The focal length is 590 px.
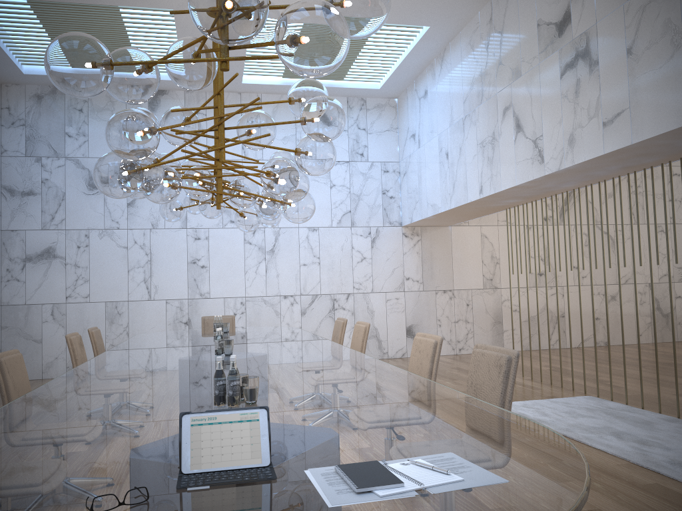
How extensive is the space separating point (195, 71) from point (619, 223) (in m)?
11.3

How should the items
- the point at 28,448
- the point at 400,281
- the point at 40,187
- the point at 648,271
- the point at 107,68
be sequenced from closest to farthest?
the point at 28,448 < the point at 107,68 < the point at 40,187 < the point at 400,281 < the point at 648,271

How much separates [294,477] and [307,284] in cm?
933

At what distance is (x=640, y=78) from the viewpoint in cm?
500

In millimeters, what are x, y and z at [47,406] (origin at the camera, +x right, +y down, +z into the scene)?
(-1348, 693, 2714)

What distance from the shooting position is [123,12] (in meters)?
7.86

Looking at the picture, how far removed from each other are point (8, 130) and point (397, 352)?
7.84 m

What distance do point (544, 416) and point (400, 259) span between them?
578 cm

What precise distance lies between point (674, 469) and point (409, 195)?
7.35 meters

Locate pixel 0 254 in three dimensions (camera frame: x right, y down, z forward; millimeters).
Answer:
(-5660, -17, 9831)

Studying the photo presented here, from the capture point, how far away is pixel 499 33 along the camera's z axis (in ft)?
24.3

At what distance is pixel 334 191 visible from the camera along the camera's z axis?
1109 cm

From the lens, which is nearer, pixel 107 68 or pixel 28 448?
pixel 28 448

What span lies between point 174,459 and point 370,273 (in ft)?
31.0

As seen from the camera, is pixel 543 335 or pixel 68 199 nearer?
pixel 68 199

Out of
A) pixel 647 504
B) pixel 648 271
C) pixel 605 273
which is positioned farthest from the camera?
pixel 648 271

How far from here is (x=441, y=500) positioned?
135 cm

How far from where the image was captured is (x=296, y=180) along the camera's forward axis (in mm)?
4188

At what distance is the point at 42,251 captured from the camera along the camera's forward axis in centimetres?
995

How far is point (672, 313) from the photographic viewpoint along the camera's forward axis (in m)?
5.65

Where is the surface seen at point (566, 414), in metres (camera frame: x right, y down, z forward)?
(2.24, 1.58, 5.86)

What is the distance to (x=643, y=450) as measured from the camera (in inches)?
178

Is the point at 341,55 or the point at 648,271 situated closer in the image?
the point at 341,55
